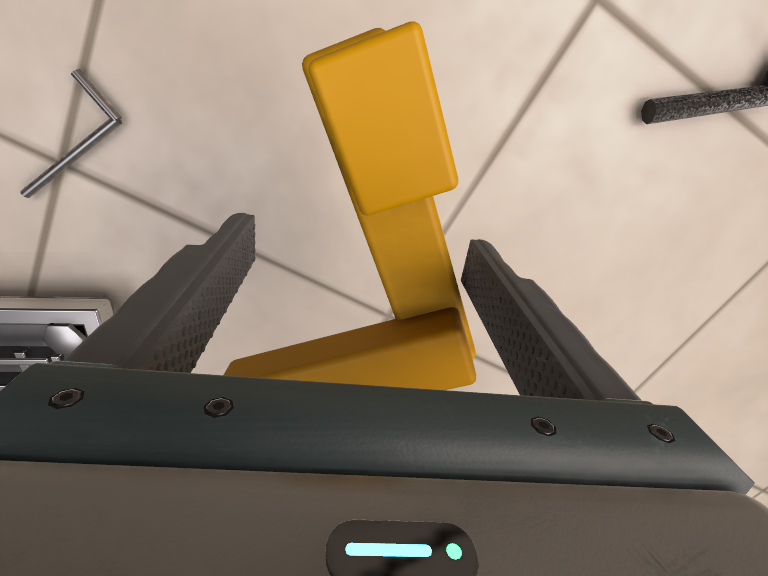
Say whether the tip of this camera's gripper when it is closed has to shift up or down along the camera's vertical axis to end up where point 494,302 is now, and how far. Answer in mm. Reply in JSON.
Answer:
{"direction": "down", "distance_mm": 26}

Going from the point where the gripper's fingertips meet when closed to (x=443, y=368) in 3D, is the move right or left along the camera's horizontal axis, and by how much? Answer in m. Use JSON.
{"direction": "right", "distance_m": 0.039}

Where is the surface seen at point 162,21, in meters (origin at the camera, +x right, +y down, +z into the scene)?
(-0.165, -0.198, 0.303)

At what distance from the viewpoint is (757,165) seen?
37.9cm

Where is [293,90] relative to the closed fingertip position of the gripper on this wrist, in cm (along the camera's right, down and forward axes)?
(-6.2, -14.0, 12.2)

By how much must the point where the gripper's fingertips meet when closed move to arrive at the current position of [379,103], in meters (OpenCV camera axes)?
(0.009, -0.036, -0.085)

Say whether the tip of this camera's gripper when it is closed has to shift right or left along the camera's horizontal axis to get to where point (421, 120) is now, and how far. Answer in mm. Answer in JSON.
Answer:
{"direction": "right", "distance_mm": 22}

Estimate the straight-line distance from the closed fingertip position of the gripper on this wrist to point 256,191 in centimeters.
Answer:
19.8

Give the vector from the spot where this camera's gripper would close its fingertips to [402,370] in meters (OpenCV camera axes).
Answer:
(0.019, 0.059, -0.012)

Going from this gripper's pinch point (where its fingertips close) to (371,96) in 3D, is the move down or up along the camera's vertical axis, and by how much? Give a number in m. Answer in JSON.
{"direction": "up", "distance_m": 0.037}

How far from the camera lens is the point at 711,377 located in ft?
1.622

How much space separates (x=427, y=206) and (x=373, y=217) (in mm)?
24

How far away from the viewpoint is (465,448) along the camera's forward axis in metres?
0.069

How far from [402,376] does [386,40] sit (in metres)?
0.139

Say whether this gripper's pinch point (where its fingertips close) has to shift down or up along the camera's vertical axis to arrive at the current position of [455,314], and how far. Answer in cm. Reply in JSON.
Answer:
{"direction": "down", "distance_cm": 3.2}

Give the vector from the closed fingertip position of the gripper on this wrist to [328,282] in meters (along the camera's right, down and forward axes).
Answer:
(-0.045, 0.014, 0.200)

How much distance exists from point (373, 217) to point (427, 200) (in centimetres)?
2.5

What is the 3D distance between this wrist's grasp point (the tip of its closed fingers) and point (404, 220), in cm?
3.4

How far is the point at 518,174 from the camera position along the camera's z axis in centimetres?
37.0

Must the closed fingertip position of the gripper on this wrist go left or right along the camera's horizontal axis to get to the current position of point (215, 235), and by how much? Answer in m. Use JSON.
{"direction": "left", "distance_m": 0.058}
